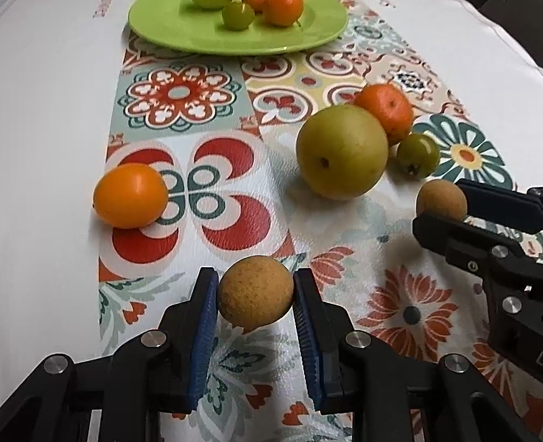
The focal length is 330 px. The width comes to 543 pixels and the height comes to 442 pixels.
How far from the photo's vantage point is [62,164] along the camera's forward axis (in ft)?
0.587

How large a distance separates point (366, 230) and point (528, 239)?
0.130m

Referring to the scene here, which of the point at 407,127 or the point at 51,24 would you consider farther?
the point at 51,24

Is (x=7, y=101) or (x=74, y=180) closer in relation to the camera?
(x=74, y=180)

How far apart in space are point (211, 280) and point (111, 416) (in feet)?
0.209

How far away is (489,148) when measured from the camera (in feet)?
0.734

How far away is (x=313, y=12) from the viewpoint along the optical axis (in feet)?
0.951

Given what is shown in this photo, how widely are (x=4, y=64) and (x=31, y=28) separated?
89mm

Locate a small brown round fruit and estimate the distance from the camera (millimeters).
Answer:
(255,298), 105 millimeters

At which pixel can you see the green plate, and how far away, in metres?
(173, 28), 0.258 metres

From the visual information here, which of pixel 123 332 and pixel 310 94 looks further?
pixel 310 94

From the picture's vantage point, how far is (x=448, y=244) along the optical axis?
12.6 centimetres

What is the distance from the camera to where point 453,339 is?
14.5 cm

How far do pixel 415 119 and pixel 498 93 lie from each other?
0.514ft

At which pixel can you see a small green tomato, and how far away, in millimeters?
(418, 152), 180 millimeters

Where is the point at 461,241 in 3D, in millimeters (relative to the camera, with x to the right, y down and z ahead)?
(81, 10, 125)

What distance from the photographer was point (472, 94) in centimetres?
26.5

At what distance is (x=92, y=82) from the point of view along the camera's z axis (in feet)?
0.736

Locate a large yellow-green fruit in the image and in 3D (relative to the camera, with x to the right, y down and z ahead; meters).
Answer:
(342, 152), at (0.033, -0.031, 0.146)

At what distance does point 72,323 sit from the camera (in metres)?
0.133

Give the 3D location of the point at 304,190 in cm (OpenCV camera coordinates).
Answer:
(1.8, -1.7, 18.4)
